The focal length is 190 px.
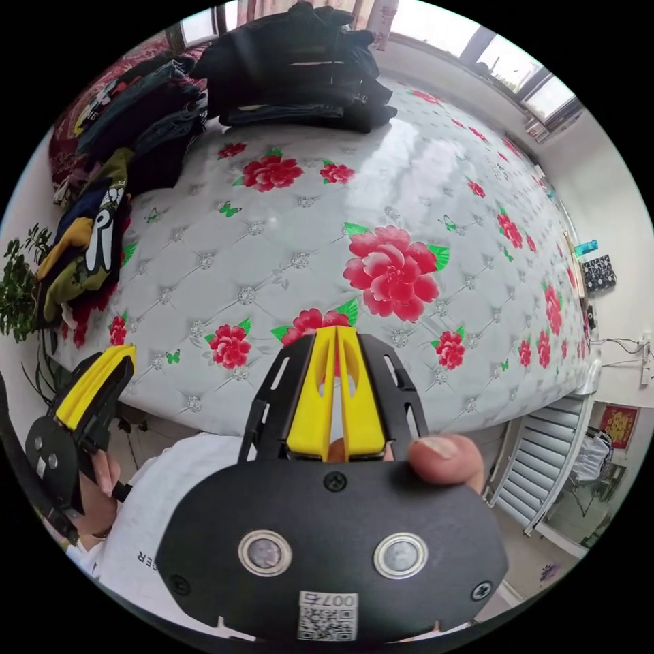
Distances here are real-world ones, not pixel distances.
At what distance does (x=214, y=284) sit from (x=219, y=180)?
0.292m

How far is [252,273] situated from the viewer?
1.092 ft

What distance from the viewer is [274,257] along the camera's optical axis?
1.108ft

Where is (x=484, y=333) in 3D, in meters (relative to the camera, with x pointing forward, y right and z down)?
(0.365, 0.375, 0.002)

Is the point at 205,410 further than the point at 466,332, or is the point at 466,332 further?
the point at 466,332

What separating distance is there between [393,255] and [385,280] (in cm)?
6.1

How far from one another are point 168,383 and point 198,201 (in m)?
0.423

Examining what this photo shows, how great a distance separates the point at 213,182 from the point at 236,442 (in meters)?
0.594

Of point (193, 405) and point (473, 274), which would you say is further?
point (473, 274)

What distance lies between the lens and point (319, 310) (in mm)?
338

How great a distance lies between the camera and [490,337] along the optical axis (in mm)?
367

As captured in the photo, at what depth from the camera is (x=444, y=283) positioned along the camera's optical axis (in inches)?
14.24

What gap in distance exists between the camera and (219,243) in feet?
1.086

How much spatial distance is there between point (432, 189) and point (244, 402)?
2.238ft

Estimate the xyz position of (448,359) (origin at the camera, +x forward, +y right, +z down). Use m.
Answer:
(0.350, 0.253, 0.056)

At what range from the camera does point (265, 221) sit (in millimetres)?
342

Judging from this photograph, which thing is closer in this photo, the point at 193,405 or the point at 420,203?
the point at 193,405

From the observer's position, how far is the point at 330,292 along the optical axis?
34.0 cm

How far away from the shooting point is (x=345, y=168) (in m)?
0.369

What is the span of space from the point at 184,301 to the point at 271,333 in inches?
7.88

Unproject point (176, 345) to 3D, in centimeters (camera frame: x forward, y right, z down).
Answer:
(30.9, -30.1, 2.6)
